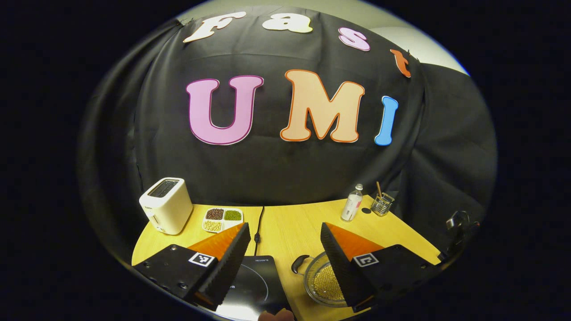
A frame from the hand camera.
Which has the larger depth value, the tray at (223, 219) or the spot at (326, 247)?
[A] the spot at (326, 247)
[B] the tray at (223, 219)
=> B
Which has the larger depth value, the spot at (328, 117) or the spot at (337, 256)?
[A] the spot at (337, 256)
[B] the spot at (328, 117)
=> B
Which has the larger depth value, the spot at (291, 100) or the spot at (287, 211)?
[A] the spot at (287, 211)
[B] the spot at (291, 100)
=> A
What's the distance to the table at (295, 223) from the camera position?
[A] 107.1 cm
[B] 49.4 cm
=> B
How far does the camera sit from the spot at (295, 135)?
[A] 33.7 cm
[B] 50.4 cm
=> B
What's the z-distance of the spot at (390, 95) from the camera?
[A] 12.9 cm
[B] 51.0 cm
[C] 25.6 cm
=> B
